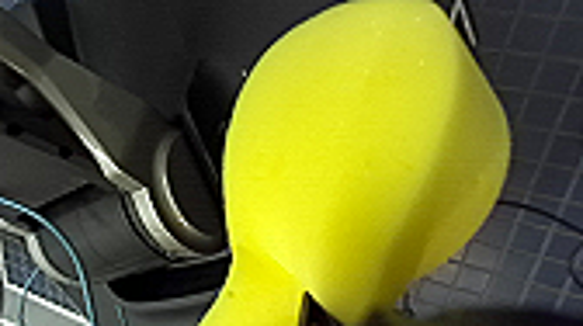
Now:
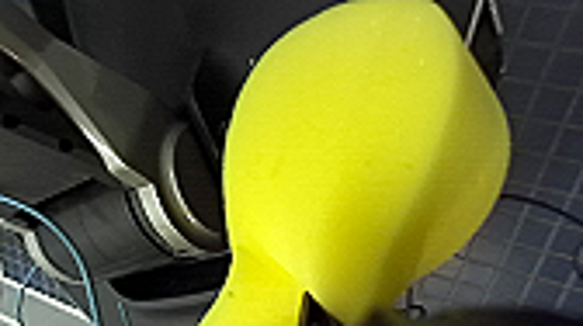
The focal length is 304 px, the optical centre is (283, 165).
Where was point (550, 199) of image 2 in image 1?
[546, 206]
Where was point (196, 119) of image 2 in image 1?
[189, 127]
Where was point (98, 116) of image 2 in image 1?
[96, 125]
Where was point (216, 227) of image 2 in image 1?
[210, 230]
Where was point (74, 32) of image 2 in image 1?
[78, 50]
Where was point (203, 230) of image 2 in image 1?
[195, 234]
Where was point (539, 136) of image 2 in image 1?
[531, 143]
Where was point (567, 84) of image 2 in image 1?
[556, 92]
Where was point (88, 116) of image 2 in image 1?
[86, 125]
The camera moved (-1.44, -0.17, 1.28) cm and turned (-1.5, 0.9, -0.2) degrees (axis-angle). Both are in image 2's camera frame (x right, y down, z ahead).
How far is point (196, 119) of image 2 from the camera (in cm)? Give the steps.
In image 1: (189, 127)
Lens distortion: small
Corrected for the turn = (189, 127) rotated by (1.5, -0.9, 0.2) degrees = (184, 118)
Shift in x = 184 - 196 = -12 px
Pixels from centre = 184 - 283 = -99 px
Depth = (focal length * move right - pixels from centre * move ahead) / shift = (304 * (-1.44) - (-99) * 1.28) / (-12) = (-437.76 - (-126.72)) / (-12) = -311.04 / (-12) = 25.9 cm
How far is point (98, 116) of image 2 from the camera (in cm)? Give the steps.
In image 1: (96, 125)
Lens distortion: small
Corrected for the turn = (96, 125) rotated by (1.5, -0.9, 0.2) degrees = (89, 116)
Shift in x = 89 - 98 = -9 px, too small to triangulate
Depth ~ 19.8 cm
